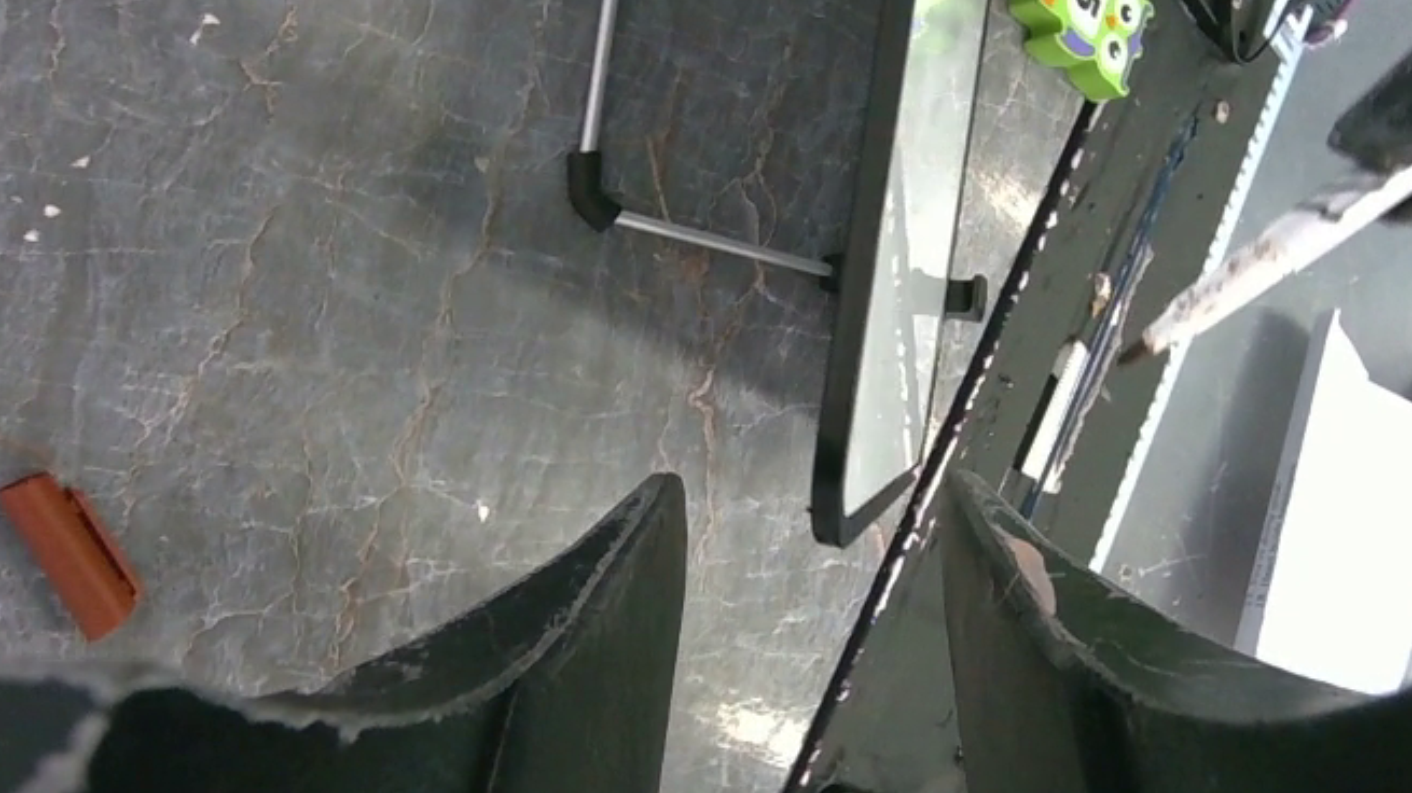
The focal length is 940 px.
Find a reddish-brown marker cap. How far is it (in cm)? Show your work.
Position in the image: (80, 559)
Opposite edges: (26, 477), (121, 621)
Apparent size = sqrt((121 - 26)**2 + (621 - 477)**2) = 173 px
True size ~ 4.0 cm
Depth = focal length * true size / apparent size = 940 * 4.0 / 173 = 21.7 cm
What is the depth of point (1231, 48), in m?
0.482
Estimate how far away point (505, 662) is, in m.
0.078
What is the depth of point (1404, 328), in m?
0.645
